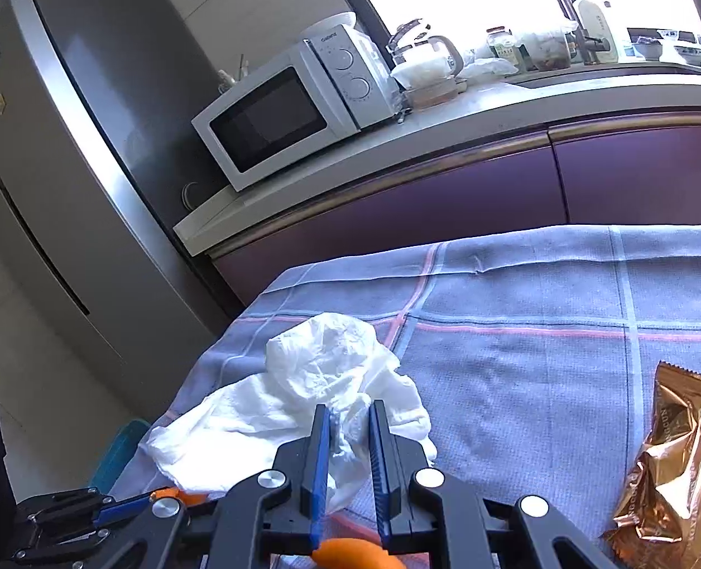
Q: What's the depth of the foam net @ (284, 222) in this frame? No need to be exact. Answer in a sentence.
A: I can't tell, because I don't see any foam net.
Q: What's the range from the camera to the crumpled white tissue @ (311, 391)? No need to be exact. Answer in a sentence.
A: In this image, the depth of the crumpled white tissue @ (311, 391) is roughly 12 centimetres.
